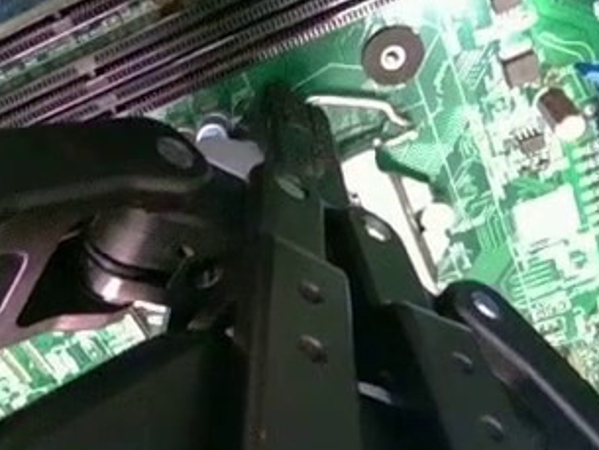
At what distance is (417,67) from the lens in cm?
15.4

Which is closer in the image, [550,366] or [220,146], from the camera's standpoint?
[550,366]

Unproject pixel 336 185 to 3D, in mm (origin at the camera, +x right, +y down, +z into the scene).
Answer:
(6, -7, 136)

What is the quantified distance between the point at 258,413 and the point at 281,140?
7.3 cm

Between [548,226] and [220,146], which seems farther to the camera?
[548,226]

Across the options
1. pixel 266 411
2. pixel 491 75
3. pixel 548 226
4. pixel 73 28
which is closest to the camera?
pixel 266 411

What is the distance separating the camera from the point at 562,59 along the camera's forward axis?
0.159 m

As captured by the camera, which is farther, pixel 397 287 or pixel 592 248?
pixel 592 248

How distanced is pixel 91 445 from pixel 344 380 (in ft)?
0.092

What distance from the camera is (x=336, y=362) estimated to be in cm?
8.6

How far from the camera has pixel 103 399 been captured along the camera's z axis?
2.91 inches

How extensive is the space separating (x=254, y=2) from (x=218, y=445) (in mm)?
88

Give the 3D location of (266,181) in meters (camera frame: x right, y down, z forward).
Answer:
(-0.005, -0.007, 0.118)

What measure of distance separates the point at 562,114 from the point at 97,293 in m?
0.096

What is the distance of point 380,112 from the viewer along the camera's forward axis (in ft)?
0.521

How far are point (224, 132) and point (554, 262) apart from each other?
0.086 metres

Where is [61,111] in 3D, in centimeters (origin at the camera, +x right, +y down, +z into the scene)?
(-4.5, -2.2, 14.3)

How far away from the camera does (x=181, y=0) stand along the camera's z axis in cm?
13.9

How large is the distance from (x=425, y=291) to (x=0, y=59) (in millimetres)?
84

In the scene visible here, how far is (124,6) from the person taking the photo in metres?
0.136

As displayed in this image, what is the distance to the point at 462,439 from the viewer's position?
0.277 feet

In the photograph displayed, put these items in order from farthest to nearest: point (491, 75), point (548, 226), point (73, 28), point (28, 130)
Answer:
point (548, 226) > point (491, 75) > point (73, 28) > point (28, 130)

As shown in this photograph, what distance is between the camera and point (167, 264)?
114 millimetres
